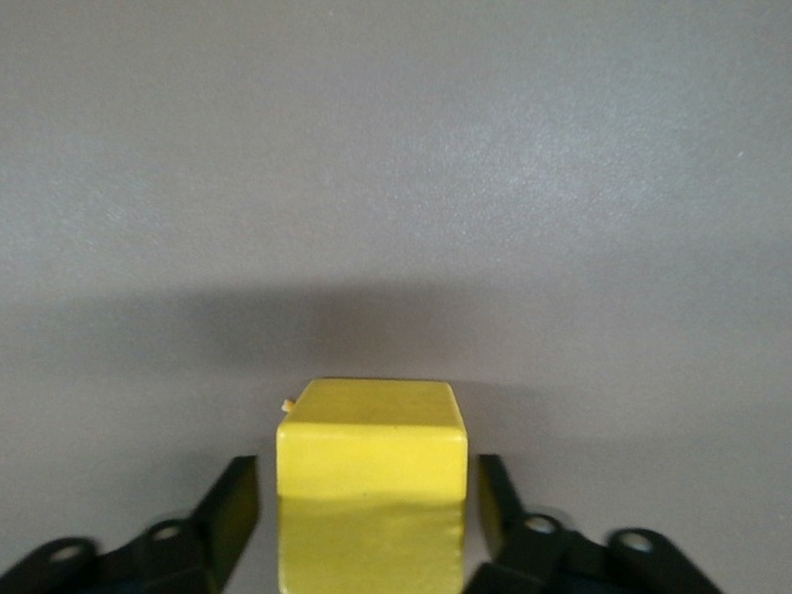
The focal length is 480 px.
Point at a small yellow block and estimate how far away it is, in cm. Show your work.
Pixel: (373, 451)
Edges: (277, 486), (465, 486)
Size in the image = 465 - 277 = 188 px
Real size ~ 4.8 cm
Distance = focal length * real size / size in the image = 480 * 4.8 / 188 = 12.3 cm
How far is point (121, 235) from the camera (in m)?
0.17
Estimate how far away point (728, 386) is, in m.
0.16
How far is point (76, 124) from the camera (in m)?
0.16
